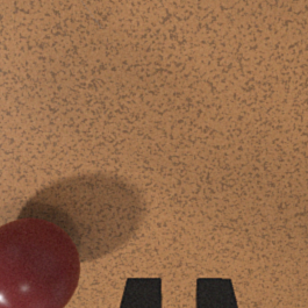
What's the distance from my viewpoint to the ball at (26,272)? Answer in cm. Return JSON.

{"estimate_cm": 26.4}

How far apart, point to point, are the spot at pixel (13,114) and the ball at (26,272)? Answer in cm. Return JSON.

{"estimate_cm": 9.3}

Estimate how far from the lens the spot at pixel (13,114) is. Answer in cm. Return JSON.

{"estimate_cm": 28.3}

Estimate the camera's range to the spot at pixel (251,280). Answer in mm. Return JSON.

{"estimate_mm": 341}

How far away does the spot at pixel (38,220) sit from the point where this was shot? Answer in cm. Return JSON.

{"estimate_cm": 29.4}

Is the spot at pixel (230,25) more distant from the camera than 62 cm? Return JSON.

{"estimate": false}

